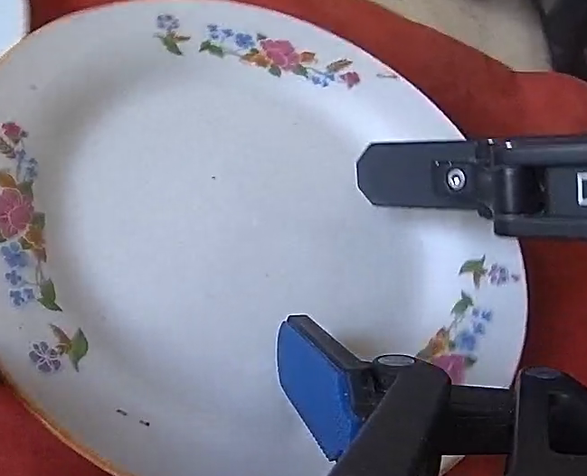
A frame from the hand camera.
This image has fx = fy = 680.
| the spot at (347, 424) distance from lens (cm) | 11.3 |
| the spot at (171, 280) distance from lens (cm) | 16.0 |
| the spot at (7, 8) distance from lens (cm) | 18.8 |
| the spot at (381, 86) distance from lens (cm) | 20.8 |
